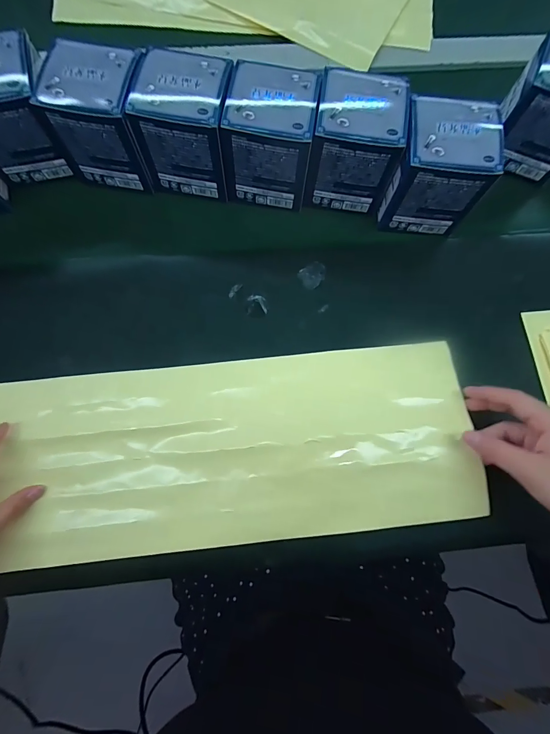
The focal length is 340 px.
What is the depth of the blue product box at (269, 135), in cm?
33.4
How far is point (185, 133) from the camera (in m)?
0.30
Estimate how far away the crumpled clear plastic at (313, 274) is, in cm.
35.6
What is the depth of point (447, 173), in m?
0.29
